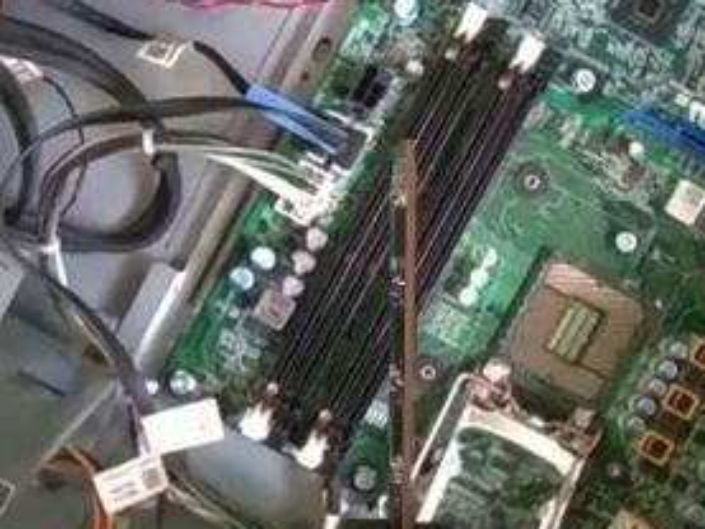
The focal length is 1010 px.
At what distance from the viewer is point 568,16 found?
13.44 inches

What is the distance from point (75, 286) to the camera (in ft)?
1.179

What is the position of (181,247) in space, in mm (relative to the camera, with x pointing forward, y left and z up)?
(357, 61, 6)

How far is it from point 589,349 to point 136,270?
6.36 inches

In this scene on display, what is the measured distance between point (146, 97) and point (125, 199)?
0.046m

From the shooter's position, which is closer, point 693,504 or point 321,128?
point 321,128

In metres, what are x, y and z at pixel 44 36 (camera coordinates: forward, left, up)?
(0.292, 0.091, 0.067)

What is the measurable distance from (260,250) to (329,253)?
0.078ft

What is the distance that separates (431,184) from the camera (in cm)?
34.1

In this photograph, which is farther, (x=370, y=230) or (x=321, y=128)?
(x=370, y=230)

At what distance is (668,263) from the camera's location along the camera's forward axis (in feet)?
1.156

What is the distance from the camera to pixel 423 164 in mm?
338

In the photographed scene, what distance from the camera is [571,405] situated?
0.355 meters

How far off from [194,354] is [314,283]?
0.049 meters

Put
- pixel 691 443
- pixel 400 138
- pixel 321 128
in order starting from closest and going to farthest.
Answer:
pixel 321 128
pixel 400 138
pixel 691 443

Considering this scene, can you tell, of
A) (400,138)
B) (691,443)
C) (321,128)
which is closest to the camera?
(321,128)

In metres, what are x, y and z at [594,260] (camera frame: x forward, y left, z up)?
(0.351, -0.084, 0.001)

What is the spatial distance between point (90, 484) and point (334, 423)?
0.273 feet

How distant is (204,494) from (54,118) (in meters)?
0.140

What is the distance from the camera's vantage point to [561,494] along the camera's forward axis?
13.60 inches

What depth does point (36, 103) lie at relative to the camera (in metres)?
0.342

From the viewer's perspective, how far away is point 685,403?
1.156ft
